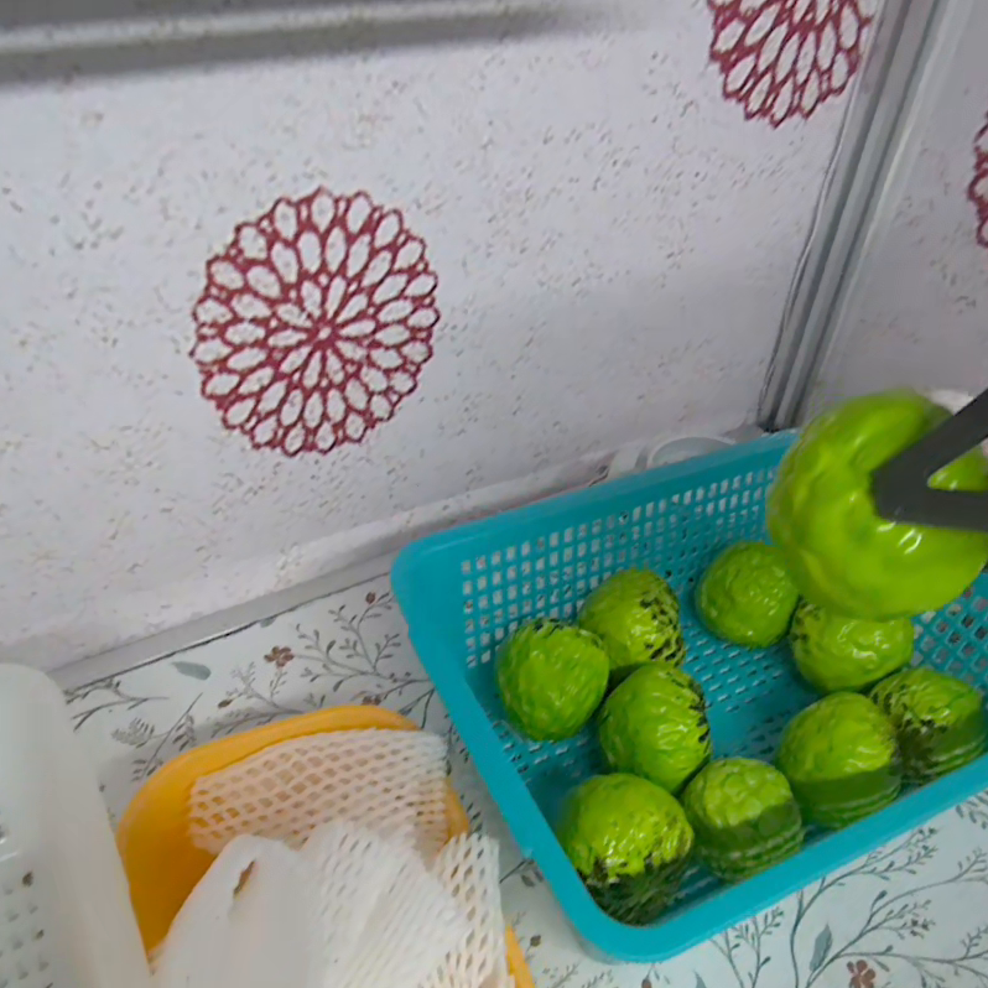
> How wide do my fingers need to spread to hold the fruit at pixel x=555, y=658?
The breadth of the fruit at pixel x=555, y=658 is about 6.8 cm.
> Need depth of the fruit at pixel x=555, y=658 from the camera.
Looking through the camera, the fruit at pixel x=555, y=658 is about 49.4 cm away.
